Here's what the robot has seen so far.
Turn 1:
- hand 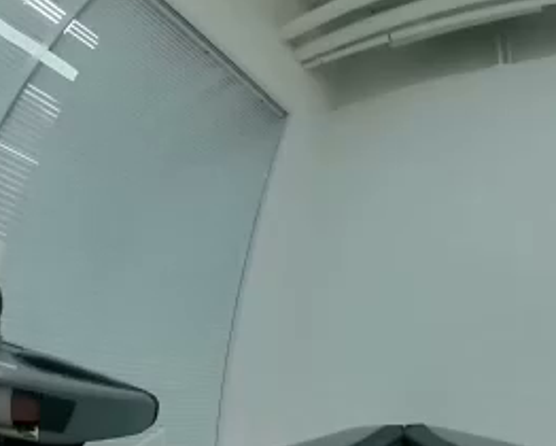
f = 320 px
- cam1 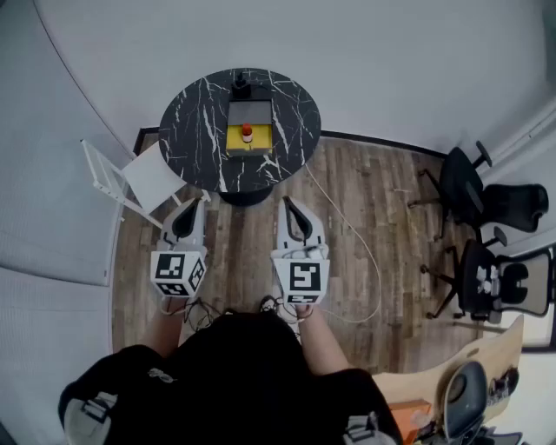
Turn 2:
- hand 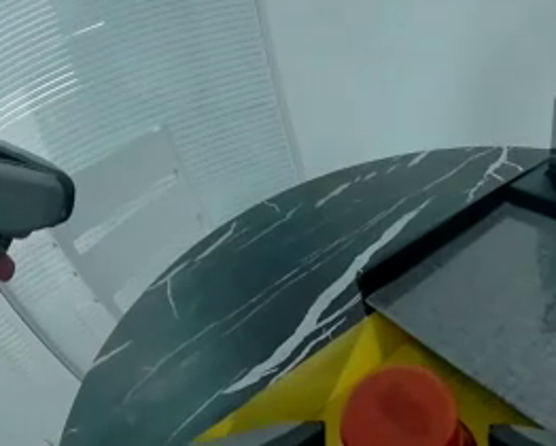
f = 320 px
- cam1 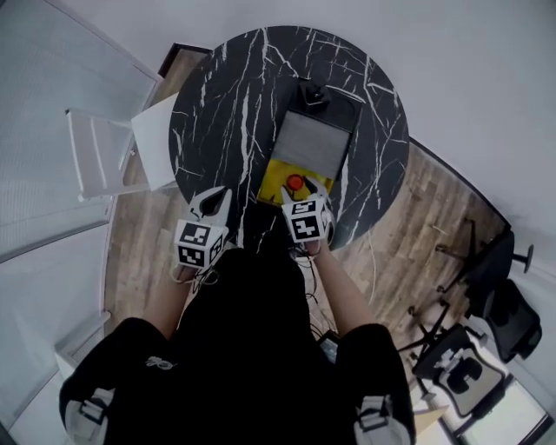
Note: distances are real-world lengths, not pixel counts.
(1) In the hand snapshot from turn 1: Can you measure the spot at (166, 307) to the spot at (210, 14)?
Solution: 137 cm.
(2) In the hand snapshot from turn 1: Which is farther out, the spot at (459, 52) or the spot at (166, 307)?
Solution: The spot at (459, 52).
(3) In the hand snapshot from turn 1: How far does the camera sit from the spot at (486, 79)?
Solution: 133 cm.
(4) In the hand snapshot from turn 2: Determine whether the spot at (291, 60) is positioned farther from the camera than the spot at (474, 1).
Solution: Yes.
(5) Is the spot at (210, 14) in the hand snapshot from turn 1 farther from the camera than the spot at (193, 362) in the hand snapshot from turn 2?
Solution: Yes.
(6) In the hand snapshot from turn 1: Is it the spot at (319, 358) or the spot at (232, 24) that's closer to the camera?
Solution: The spot at (319, 358).
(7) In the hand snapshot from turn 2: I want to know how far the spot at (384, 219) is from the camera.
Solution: 36 cm.
